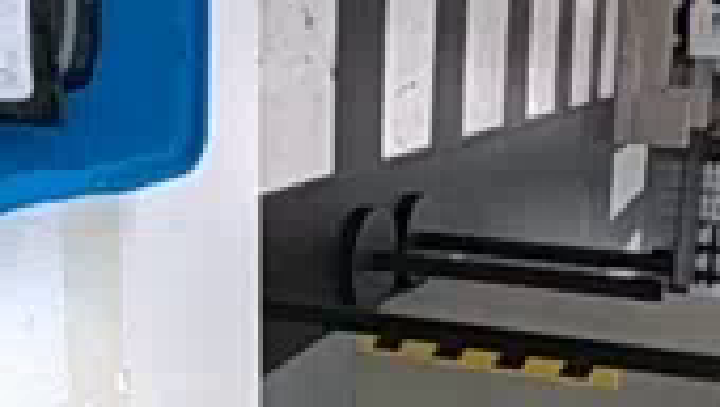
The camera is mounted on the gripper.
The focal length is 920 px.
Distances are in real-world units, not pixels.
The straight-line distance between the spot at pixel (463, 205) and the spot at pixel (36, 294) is 3.1 metres.
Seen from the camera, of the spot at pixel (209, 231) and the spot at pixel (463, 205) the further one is the spot at pixel (463, 205).
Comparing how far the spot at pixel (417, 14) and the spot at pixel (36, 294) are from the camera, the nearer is the spot at pixel (36, 294).
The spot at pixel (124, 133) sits 0.5 metres from the camera.
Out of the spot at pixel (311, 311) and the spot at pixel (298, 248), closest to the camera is the spot at pixel (311, 311).
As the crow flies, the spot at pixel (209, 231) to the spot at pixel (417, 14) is 2.4 metres.
